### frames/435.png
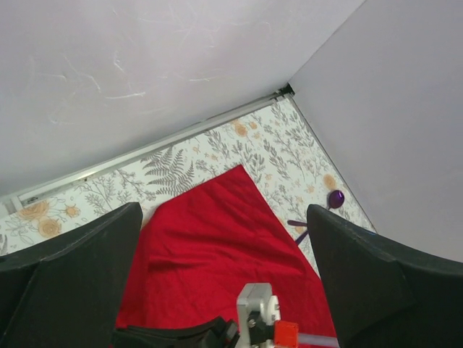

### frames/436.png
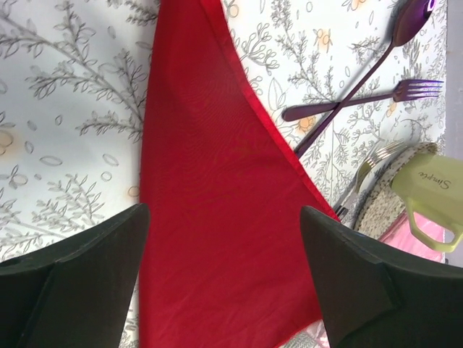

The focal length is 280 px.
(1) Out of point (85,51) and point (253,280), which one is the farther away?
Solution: point (253,280)
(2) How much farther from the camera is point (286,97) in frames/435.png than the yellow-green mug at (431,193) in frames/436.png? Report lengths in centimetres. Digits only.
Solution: 40.6
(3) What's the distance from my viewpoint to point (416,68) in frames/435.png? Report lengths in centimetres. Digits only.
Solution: 51.6
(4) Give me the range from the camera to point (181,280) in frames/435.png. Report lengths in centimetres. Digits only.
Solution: 47.3
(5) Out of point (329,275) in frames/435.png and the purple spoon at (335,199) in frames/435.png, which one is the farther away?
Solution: purple spoon at (335,199) in frames/435.png
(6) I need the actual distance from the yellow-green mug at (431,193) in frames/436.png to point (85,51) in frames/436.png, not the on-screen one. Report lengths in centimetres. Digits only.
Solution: 37.1
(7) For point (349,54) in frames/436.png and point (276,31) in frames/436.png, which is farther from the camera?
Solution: point (349,54) in frames/436.png
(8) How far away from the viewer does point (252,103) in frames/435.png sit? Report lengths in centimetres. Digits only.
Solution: 68.4
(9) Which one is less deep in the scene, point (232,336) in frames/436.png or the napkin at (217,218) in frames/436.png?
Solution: napkin at (217,218) in frames/436.png
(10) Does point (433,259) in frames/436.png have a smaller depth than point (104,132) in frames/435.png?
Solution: No.
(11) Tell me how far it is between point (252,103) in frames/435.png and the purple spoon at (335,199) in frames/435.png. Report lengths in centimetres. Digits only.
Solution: 30.0
